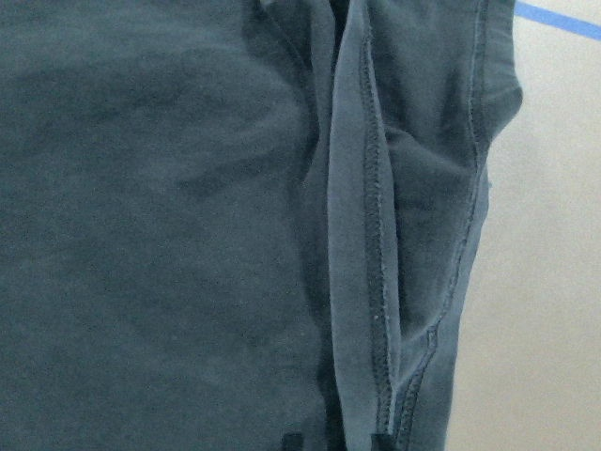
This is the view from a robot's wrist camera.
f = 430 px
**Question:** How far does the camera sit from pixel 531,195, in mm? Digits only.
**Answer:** 220

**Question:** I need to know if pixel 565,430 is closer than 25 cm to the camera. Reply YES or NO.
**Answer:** YES

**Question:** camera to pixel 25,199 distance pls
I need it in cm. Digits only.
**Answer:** 17.4

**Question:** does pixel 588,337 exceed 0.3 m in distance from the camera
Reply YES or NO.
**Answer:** NO

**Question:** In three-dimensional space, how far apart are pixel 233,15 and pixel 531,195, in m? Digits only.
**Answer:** 0.173

